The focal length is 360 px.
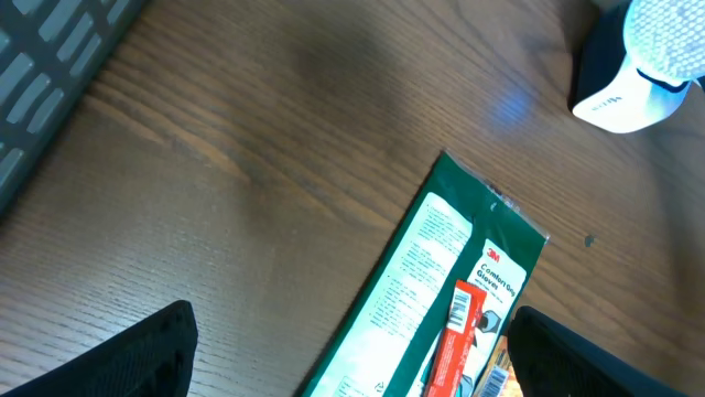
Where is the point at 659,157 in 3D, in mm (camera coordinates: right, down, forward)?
(376, -52, 437)

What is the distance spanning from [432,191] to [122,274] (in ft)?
0.784

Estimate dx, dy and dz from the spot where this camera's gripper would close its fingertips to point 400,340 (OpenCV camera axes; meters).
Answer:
(0.036, 0.076, 0.183)

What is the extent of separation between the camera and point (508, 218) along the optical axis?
333mm

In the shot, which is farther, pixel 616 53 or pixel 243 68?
pixel 616 53

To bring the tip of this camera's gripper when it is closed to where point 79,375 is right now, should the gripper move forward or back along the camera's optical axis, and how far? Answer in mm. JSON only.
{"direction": "back", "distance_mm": 37}

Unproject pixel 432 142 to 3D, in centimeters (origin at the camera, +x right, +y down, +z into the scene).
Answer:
(7.0, -5.1, 32.5)

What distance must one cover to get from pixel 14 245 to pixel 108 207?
0.053m

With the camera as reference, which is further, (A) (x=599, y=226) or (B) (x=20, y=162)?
(A) (x=599, y=226)

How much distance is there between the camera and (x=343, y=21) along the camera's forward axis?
0.306m

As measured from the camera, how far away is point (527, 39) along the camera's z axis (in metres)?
0.377

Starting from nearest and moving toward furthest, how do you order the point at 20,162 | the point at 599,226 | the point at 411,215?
the point at 20,162, the point at 411,215, the point at 599,226

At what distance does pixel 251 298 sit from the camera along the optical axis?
26.0 cm

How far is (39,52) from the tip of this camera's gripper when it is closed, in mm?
174

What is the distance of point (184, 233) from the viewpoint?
0.248 meters

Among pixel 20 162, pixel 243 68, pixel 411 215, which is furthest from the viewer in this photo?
pixel 411 215

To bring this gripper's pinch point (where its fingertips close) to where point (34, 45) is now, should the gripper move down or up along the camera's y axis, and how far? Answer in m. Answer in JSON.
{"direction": "up", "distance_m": 0.097}

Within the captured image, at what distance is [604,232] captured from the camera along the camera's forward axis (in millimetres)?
392

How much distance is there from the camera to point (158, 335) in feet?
0.254

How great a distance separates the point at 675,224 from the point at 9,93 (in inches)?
24.27

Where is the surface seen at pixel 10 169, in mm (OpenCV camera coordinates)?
(-175, -15, 180)

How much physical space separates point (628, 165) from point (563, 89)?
0.125 m

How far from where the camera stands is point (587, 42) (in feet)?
1.311

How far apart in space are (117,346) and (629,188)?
50.4 cm

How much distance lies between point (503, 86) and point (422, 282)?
0.713 ft

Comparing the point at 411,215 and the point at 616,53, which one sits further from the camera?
the point at 616,53

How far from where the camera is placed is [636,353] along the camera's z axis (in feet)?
1.288
